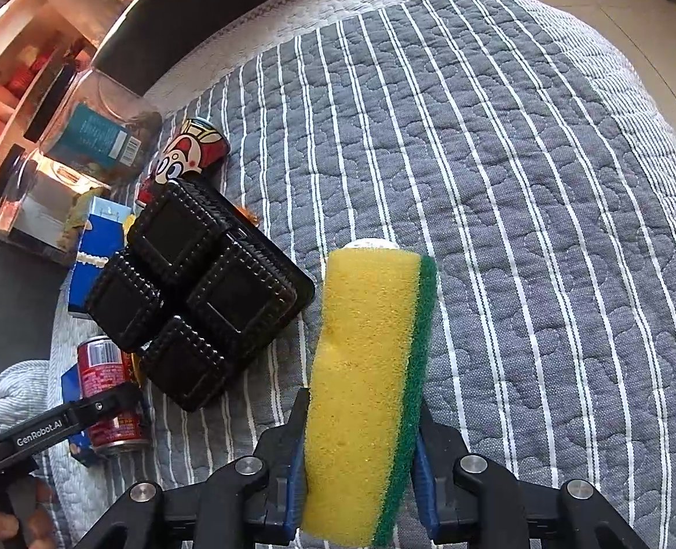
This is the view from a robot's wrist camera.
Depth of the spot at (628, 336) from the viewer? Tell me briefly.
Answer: 13.5cm.
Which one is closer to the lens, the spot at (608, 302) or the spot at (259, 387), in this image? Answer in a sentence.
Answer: The spot at (608, 302) is closer to the camera.
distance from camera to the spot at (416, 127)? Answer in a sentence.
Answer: It's 22.4cm away.
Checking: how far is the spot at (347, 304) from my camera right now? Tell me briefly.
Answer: Depth: 9.4cm.
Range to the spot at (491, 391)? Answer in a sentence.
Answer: It's roughly 15.8cm from the lens.
